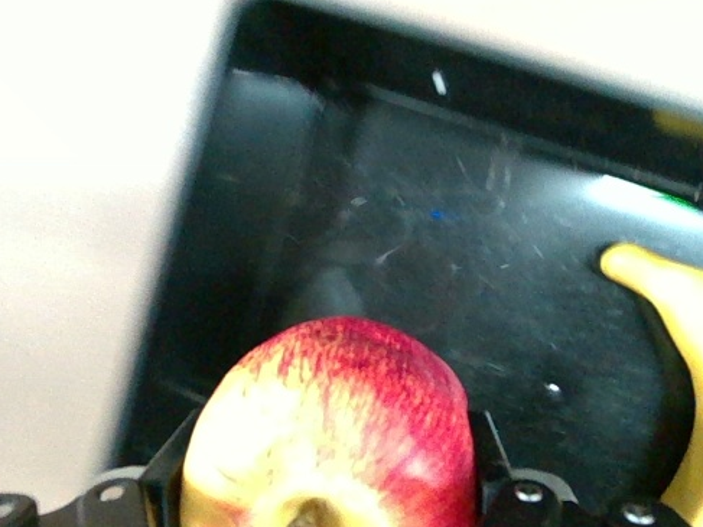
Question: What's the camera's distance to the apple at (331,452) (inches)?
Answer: 4.6in.

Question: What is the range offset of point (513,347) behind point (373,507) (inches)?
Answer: 5.6in.

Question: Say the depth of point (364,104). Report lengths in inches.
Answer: 10.1in.

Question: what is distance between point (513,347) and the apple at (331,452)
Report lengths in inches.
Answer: 6.4in.

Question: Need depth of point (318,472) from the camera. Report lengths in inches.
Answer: 4.5in.

